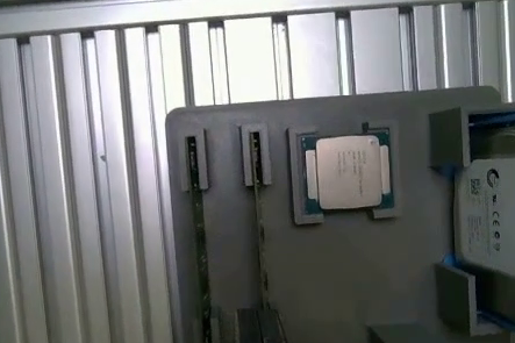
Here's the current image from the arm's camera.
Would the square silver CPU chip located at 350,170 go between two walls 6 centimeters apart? Yep.
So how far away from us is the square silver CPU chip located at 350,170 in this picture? Approx. 10.5 inches.
